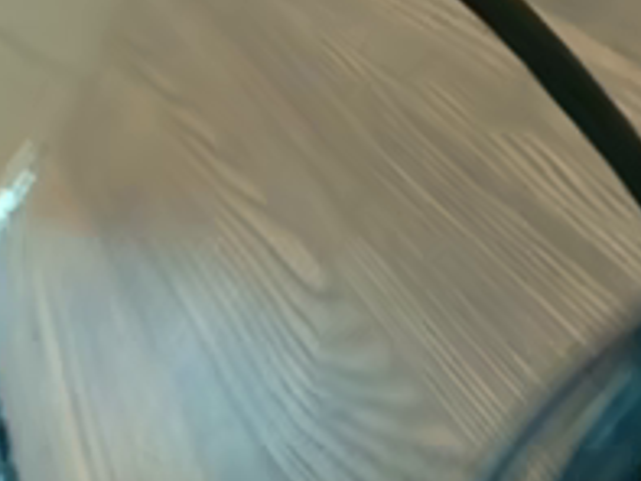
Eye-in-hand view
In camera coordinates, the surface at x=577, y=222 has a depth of 410 millimeters.
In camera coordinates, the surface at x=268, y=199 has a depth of 591 millimeters.
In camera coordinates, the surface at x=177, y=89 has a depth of 747 millimeters.
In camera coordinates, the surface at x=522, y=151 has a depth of 447 millimeters.
